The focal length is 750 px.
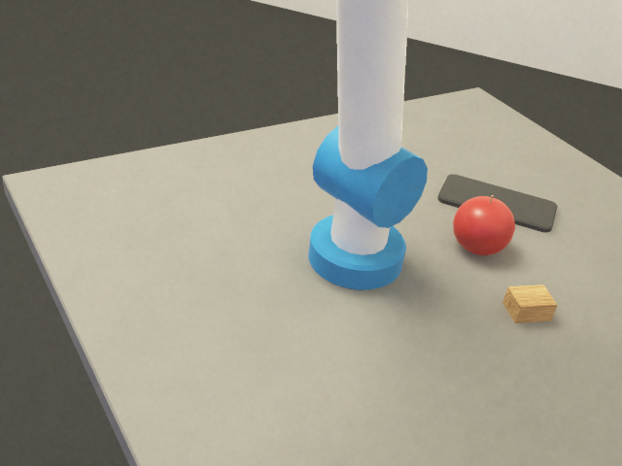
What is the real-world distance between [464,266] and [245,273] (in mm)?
261

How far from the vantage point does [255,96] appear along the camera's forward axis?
282.0 centimetres

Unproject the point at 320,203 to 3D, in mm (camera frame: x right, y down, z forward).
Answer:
(12, -38, 975)

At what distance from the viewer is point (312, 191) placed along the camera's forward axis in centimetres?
99.6

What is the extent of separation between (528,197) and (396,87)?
1.274 ft

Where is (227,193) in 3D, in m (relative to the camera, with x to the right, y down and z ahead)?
(-0.108, -0.051, 0.972)

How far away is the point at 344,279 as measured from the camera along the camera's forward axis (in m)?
0.828

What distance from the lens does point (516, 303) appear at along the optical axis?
2.669 ft

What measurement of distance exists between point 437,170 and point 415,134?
10.6cm

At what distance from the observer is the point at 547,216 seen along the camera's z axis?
988mm

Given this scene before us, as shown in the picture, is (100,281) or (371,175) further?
(100,281)

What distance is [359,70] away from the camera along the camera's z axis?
2.268ft

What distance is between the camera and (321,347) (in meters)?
0.761

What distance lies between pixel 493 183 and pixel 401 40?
428 millimetres

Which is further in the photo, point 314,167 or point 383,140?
point 314,167

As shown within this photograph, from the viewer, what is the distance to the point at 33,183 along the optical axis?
94.7 cm

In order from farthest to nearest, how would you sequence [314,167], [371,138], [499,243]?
[499,243] → [314,167] → [371,138]

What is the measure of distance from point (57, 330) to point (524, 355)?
1253mm

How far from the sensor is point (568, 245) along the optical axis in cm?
95.3

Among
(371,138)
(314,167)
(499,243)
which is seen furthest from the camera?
(499,243)

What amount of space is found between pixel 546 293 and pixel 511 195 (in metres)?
0.227

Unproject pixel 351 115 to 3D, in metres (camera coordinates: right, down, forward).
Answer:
(0.039, -0.115, 0.729)

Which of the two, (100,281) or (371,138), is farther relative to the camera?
(100,281)
